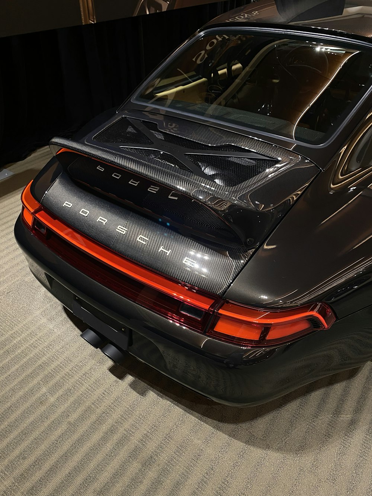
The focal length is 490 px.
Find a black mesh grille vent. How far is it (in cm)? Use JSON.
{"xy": [184, 152], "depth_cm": 191.8}
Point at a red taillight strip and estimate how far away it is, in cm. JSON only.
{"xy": [224, 315], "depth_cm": 161.1}
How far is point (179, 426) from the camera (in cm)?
207.2
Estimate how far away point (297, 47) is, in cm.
222.2
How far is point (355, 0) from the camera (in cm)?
249.1
